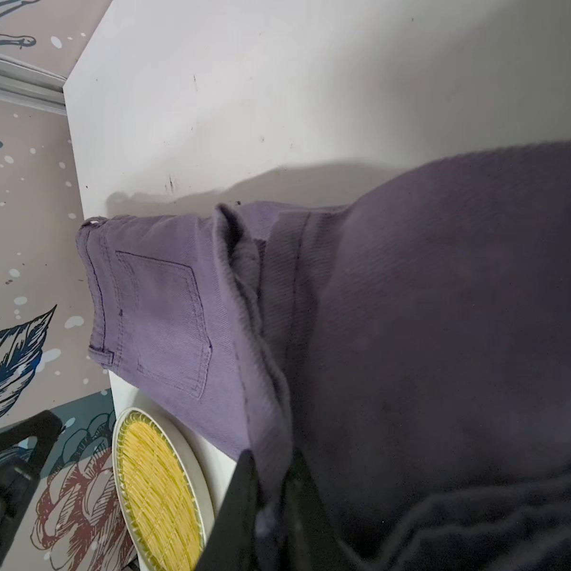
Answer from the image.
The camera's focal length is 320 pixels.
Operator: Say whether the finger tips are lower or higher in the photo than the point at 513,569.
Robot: higher
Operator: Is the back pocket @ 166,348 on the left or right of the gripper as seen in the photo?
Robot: left
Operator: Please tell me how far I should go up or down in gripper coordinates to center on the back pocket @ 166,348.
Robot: down 0.099 m
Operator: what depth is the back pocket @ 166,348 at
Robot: 0.303 m
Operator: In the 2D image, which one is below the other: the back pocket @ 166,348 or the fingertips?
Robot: the fingertips
